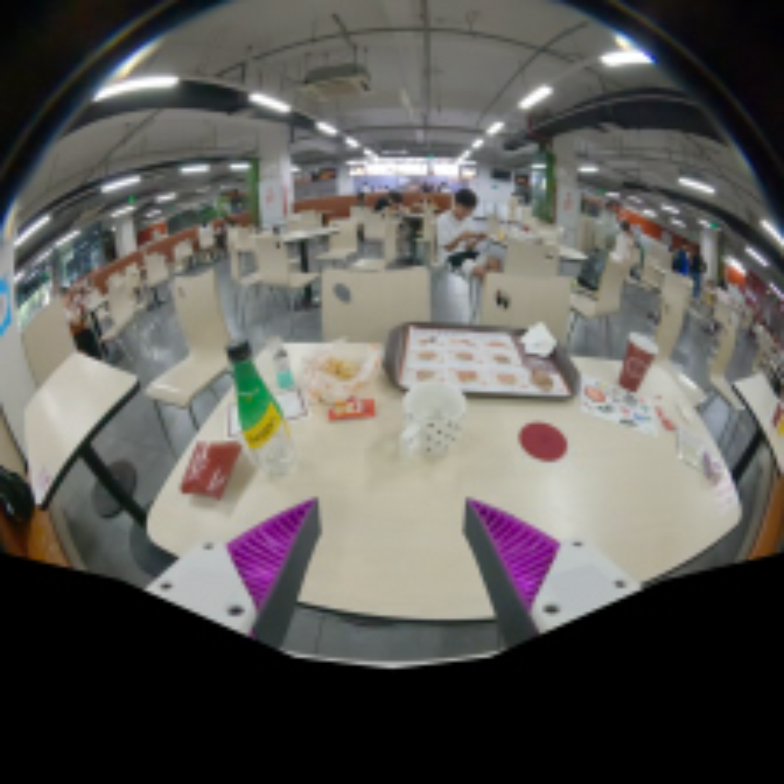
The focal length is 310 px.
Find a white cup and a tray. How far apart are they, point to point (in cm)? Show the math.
White cup: pixel (432, 400), depth ≈ 47.9 cm
Tray: pixel (397, 351), depth ≈ 67.8 cm
Difference in the image plane ≈ 11.5 cm
Depth difference = 67.8 - 47.9 = 19.9 cm
Straight-line distance = sqrt(difference in the image plane^2 + depth difference^2) = sqrt(11.5^2 + 19.9^2) = 23.0 cm
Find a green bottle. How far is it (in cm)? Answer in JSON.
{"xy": [264, 428], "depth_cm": 35.6}
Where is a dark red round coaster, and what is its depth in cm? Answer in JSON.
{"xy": [544, 442], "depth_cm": 46.7}
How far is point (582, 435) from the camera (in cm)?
47.3
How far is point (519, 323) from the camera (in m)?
0.922
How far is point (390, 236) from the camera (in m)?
2.691
